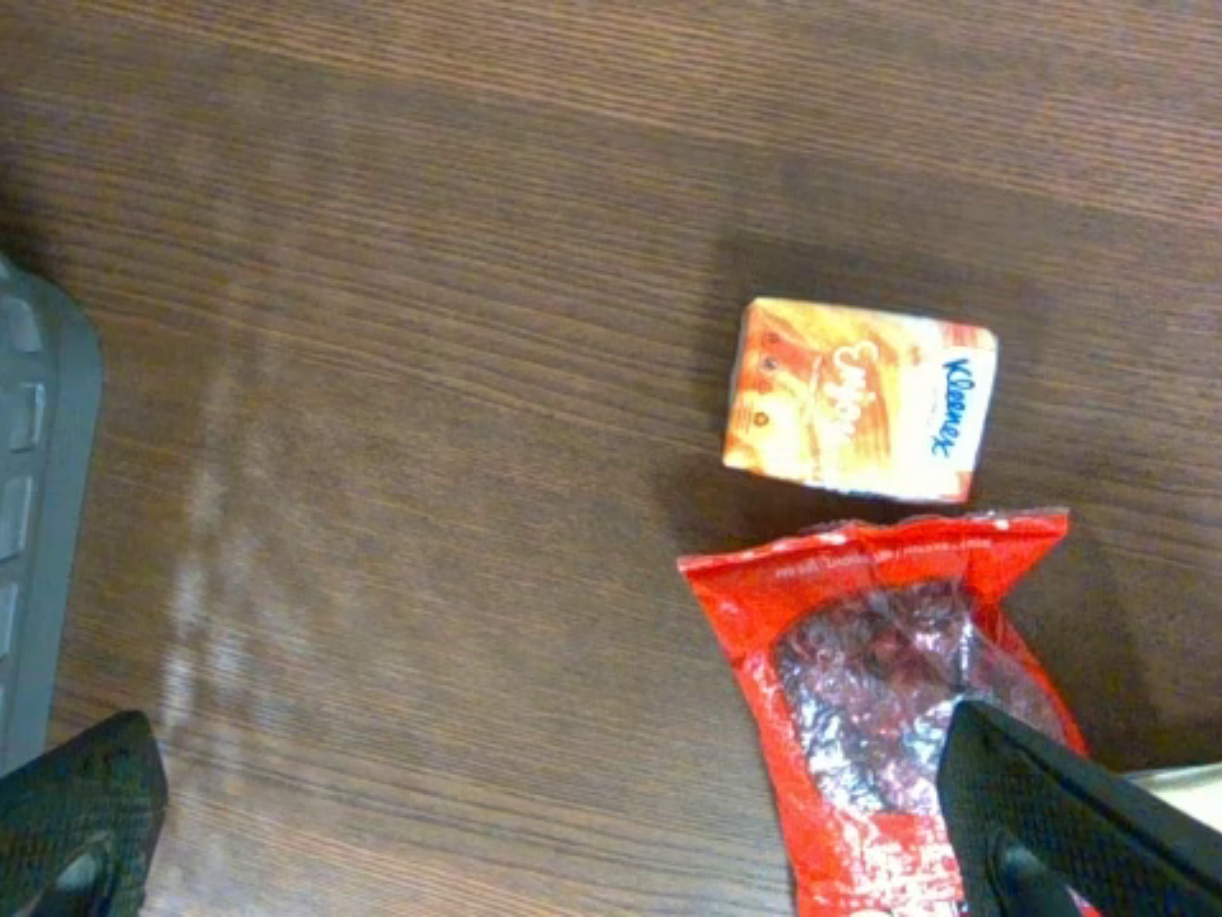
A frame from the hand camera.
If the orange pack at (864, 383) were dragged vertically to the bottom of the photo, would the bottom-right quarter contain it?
Yes
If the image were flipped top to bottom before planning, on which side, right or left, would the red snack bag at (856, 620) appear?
Right
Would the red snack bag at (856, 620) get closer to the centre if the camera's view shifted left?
No
